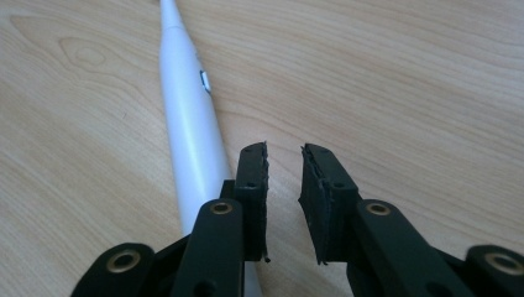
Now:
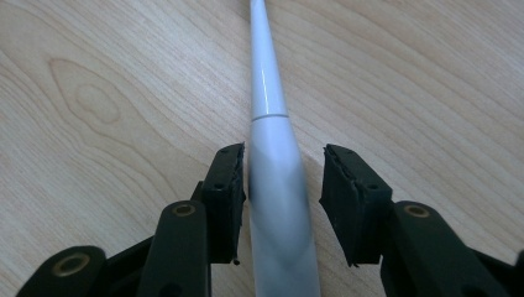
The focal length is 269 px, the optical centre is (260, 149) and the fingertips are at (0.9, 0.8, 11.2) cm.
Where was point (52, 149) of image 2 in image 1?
[57, 86]
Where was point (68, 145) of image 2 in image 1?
[68, 82]
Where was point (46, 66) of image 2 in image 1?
[57, 43]
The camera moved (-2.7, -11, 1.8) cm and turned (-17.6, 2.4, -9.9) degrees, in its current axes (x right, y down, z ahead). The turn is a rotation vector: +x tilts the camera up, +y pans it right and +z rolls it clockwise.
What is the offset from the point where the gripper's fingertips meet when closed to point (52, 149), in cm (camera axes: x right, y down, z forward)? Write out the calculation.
In image 1: (57, 86)
Lens distortion: small
Corrected for the turn = (57, 86) rotated by (17.6, -2.4, 9.9) degrees = (28, -60)
Disparity in y = -60 − 149 = -209 px
Pixels from centre = -60 − 149 = -209 px
Depth = (focal length × move down − pixels from centre × move ahead) / disparity = (269 × (-11) − (-209) × 1.8) / (-209) = (-2959 − (-376.2)) / (-209) = -2582.8 / (-209) = 12.4 cm
Right of the camera = (x − centre x) × depth / focal length = (52 − 260) × 12.4 / 269 = -9.6 cm
Down from the camera = (y − centre y) × depth / focal length = (149 − 149) × 12.4 / 269 = 0.0 cm
Offset = (right, down, depth) − fingertips = (-9.6, 0.0, 12.4) − (0.9, 0.8, 11.2) = (-10.5, -0.8, 1.2) cm
Would closing now pinch that exact spot? no
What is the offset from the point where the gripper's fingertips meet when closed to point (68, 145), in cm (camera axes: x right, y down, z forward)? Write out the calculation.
In image 1: (68, 82)
Lens distortion: small
Corrected for the turn = (68, 82) rotated by (17.6, -2.4, 9.9) degrees = (42, -63)
Disparity in y = -63 − 145 = -208 px
Pixels from centre = -63 − 149 = -212 px
Depth = (focal length × move down − pixels from centre × move ahead) / disparity = (269 × (-11) − (-212) × 1.8) / (-208) = (-2959 − (-381.6)) / (-208) = -2577.4 / (-208) = 12.4 cm
Right of the camera ≈ -9.0 cm
Down from the camera ≈ -0.2 cm
Offset = (right, down, depth) − fingertips = (-9.0, -0.2, 12.4) − (0.9, 0.8, 11.2) = (-9.9, -1.0, 1.2) cm
Would closing now pinch that exact spot? no
